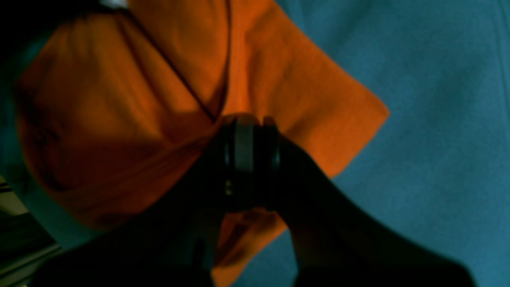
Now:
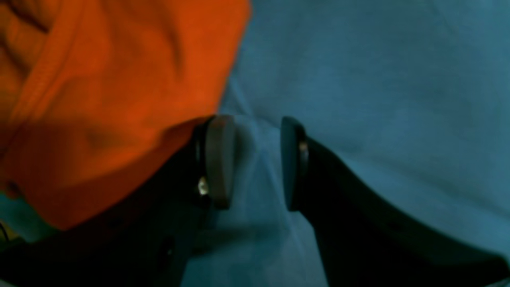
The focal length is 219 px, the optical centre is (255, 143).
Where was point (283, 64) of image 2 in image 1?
[372, 162]
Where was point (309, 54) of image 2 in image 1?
[399, 161]
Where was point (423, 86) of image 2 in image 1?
[492, 221]
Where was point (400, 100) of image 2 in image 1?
[468, 228]
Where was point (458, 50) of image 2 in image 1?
out of view
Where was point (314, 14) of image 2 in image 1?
[413, 127]
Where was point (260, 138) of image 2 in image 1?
hidden
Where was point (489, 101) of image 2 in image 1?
out of view
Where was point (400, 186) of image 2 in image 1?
out of view
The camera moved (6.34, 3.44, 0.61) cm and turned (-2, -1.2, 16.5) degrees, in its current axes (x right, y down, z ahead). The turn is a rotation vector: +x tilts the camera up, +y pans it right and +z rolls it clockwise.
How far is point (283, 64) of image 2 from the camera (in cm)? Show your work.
In image 1: (372, 162)
Lens distortion: small
With the camera's turn undone = (372, 162) rotated by (2, 1.2, -16.5) degrees = (377, 120)
Disparity in x = 377 - 283 = 94 px
Pixels from centre = 377 - 255 = 122 px
Depth = (focal length · move right - pixels from centre · move ahead) / disparity = (219 · 6.34 - 122 · 0.61) / 94 = (1388.46 - 74.42) / 94 = 1314.04 / 94 = 14.0 cm
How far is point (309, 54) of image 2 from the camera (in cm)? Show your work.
In image 1: (399, 161)
Lens distortion: small
With the camera's turn undone = (399, 161) rotated by (2, 1.2, -16.5) degrees = (404, 111)
Disparity in x = 404 - 309 = 95 px
Pixels from centre = 404 - 255 = 149 px
Depth = (focal length · move right - pixels from centre · move ahead) / disparity = (219 · 6.34 - 149 · 0.61) / 95 = (1388.46 - 90.89) / 95 = 1297.57 / 95 = 13.7 cm
